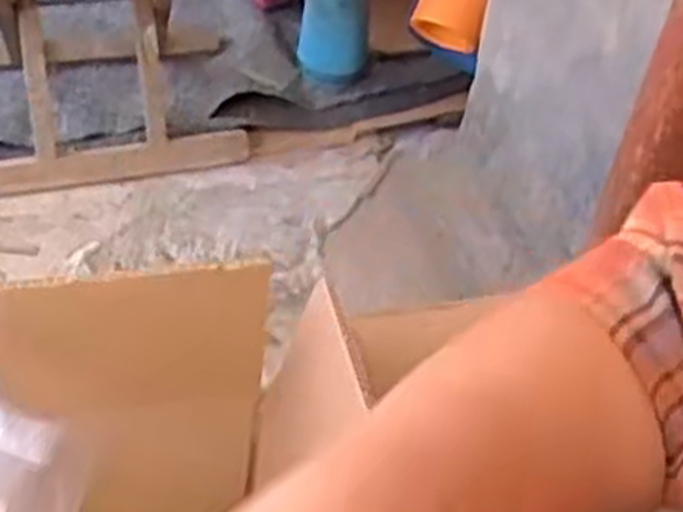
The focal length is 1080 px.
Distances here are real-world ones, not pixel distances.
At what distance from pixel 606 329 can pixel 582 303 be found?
0.013 meters

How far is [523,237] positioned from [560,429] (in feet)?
1.999

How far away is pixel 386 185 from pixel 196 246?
192mm

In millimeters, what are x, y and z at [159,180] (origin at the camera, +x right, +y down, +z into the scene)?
(-175, -73, 1025)

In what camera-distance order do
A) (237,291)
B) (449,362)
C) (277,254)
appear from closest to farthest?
(449,362) < (237,291) < (277,254)

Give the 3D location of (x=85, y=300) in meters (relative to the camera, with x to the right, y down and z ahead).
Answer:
(-0.136, 0.023, 0.575)

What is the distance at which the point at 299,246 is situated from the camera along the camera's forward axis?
1018 mm

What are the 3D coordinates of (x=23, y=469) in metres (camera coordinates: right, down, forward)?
(-0.105, 0.070, 0.367)

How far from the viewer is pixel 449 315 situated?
2.121 ft

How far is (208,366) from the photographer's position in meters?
0.630

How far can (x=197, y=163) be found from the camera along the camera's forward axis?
103.9cm

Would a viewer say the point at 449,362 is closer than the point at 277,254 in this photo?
Yes

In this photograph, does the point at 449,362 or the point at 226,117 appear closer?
the point at 449,362

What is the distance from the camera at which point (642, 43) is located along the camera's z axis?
71.7 cm

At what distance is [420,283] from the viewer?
3.140 ft

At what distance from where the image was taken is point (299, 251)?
39.98 inches

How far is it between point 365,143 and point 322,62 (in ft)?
0.323

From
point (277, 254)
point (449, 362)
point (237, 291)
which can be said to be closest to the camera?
point (449, 362)

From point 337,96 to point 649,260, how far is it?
0.797 m

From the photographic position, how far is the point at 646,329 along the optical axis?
316 mm

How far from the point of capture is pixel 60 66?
1.103 metres

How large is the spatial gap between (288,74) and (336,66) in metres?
0.062
